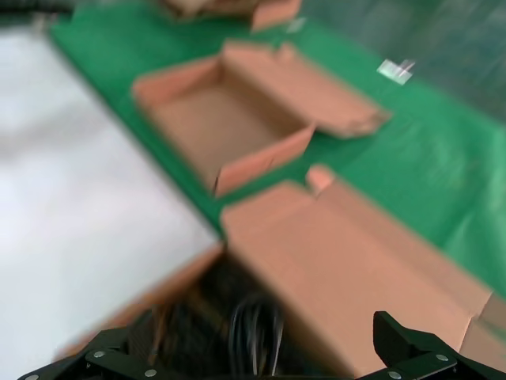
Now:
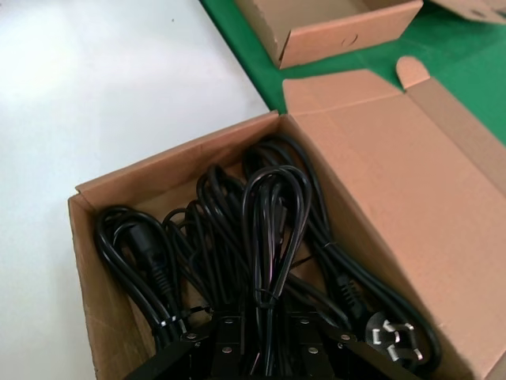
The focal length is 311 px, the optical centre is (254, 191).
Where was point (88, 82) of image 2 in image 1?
[47, 238]
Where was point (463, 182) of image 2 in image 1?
[375, 264]
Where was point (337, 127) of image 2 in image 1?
[271, 243]
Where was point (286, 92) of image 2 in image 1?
[227, 221]
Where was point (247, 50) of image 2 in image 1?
[186, 184]
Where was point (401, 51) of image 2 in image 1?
[307, 163]
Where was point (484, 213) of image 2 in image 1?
[396, 286]
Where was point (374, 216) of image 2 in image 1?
[315, 314]
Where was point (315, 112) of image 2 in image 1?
[252, 233]
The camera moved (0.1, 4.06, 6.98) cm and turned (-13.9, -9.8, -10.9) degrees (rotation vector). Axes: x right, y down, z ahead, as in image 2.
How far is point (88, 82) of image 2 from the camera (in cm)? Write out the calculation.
Same point in image 1: (47, 238)
Lens distortion: small
Without the rotation = (47, 238) rotated by (13.9, 9.8, 10.9) degrees = (118, 130)
Shift in y = 130 − 82 = 48 px
Pixels from centre = 130 − 191 = -61 px
Depth = (focal length × move down − pixels from centre × move ahead) ÷ shift = (311 × 4.06 − (-61) × 6.98) ÷ 48 = (1262.66 − (-425.78)) ÷ 48 = 1688.44 ÷ 48 = 35.2 cm
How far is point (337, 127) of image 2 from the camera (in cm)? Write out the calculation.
Same point in image 1: (271, 243)
Lens distortion: small
Without the rotation = (271, 243) rotated by (13.9, 9.8, 10.9) degrees = (322, 175)
Shift in y = 175 − 127 = 48 px
Pixels from centre = 175 − 191 = -16 px
Depth = (focal length × move down − pixels from centre × move ahead) ÷ shift = (311 × 4.06 − (-16) × 6.98) ÷ 48 = (1262.66 − (-111.68)) ÷ 48 = 1374.34 ÷ 48 = 28.6 cm
